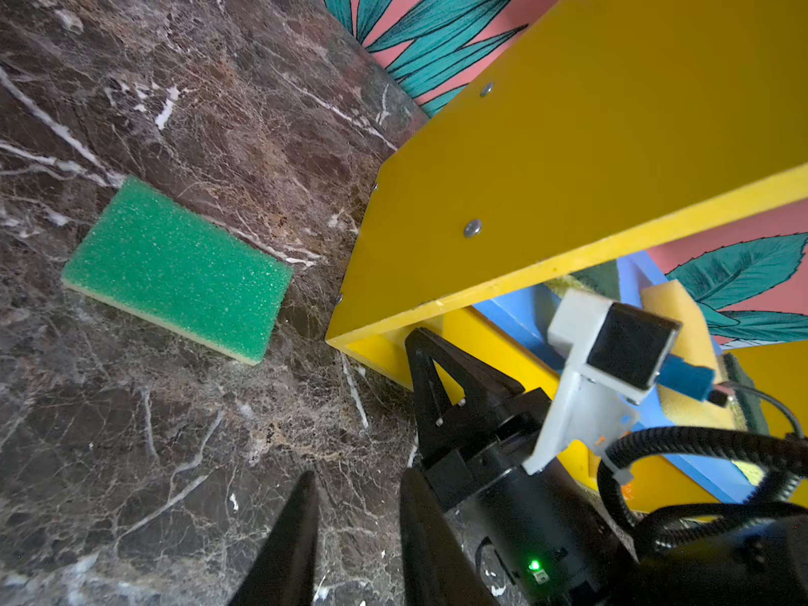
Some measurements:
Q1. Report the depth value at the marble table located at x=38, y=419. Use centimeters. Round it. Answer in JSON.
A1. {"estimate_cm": 17}

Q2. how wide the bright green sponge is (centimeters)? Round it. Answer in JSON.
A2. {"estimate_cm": 7}

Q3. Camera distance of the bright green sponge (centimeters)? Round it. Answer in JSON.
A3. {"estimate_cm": 21}

